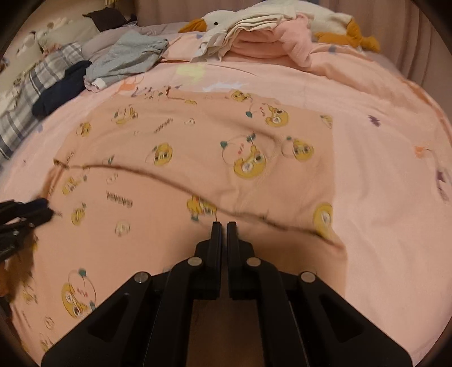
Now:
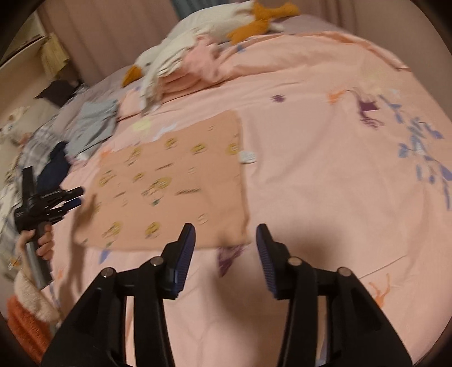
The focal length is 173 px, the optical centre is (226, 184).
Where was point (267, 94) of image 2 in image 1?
[361, 110]
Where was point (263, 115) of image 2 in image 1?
[361, 129]
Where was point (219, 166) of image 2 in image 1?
[313, 167]
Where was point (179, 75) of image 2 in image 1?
[264, 39]
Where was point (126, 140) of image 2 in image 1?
[162, 80]
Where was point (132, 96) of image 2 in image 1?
[188, 42]
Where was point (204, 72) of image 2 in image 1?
[296, 48]
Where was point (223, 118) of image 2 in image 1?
[312, 107]
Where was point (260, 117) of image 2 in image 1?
[359, 130]
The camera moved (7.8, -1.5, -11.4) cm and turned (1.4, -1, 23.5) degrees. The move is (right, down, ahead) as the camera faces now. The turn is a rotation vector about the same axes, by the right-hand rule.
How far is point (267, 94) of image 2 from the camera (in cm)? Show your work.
Match in image 1: (361, 110)
Lens distortion: too large to triangulate
Depth ≈ 32.0 cm
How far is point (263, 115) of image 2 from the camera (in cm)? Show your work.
Match in image 1: (361, 129)
Lens distortion: too large to triangulate
Depth ≈ 28.8 cm
